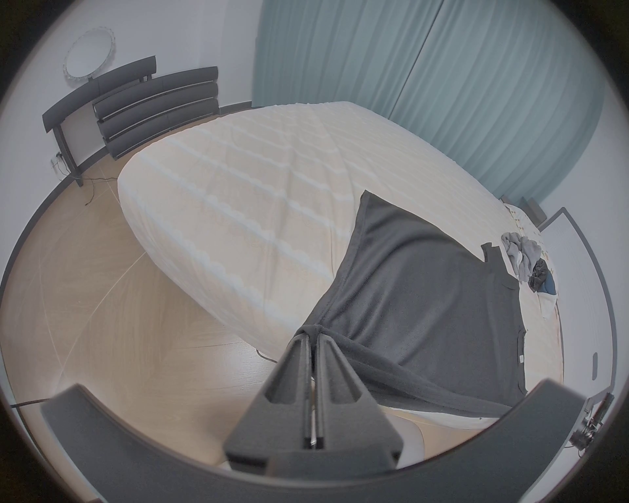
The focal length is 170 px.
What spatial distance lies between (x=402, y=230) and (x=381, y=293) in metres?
0.137

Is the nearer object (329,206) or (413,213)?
(329,206)

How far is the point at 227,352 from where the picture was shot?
0.465m

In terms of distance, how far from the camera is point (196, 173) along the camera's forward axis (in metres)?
0.257

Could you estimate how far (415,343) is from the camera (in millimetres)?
186

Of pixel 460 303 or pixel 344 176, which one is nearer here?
pixel 460 303

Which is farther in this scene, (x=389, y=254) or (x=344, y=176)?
(x=344, y=176)

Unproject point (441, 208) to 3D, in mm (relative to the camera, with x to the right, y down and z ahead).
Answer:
(362, -121, 403)

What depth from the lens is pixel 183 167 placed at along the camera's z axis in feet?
0.844

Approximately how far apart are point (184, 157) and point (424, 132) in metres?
1.661

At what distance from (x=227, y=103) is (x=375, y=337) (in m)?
2.498

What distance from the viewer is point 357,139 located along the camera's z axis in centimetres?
50.4

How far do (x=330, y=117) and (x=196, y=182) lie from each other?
648 mm

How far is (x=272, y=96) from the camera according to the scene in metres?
1.538

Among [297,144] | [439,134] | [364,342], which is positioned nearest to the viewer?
[364,342]

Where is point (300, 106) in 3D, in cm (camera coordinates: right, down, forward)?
(-5.8, -66.0, 62.5)

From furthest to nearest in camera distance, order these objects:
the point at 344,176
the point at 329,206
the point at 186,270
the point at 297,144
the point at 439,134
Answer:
1. the point at 439,134
2. the point at 297,144
3. the point at 344,176
4. the point at 329,206
5. the point at 186,270

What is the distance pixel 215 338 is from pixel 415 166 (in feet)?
3.034

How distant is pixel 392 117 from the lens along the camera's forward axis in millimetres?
1139

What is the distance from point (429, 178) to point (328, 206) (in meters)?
0.479

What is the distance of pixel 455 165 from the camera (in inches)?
32.77

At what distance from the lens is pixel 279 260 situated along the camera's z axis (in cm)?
21.4

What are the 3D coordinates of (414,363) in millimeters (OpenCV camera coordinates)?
(128, 143, 172)
